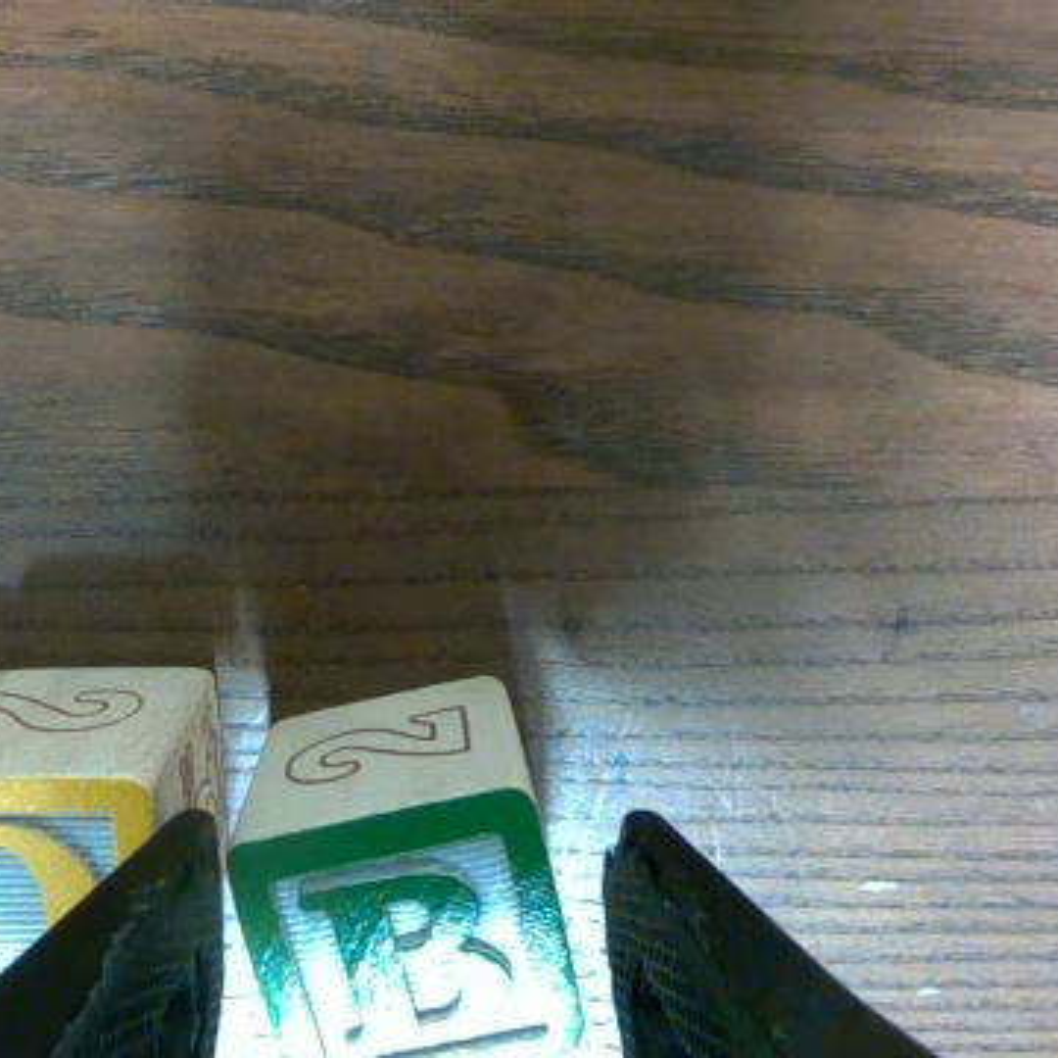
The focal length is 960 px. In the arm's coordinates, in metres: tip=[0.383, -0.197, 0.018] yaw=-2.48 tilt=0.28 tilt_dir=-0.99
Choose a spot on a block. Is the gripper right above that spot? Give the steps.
Block: pixel (389, 856)
Spot straight below the gripper: (398, 867)
Gap right in the image ≈ -0.001 m
Gap up in the image ≈ 0.006 m
Image right, in the arm's axes = (cos(yaw), sin(yaw)) = (cos(-2.48), sin(-2.48)) = (-0.789, -0.614)
Image up, in the arm's axes = (-sin(yaw), cos(yaw)) = (0.614, -0.789)
Move = gap right × image right + gap up × image up = -0.001 × (-0.789, -0.614) + 0.006 × (0.614, -0.789) = (0.004, -0.004) m
Goal = tip + move = (0.383, -0.197) + (0.004, -0.004) = (0.387, -0.201) m
Distance to move = √(0.004² + (-0.004)²) = 0.006 m
Lined up (within 0.02 m)? 0.006 < 0.02, so yes
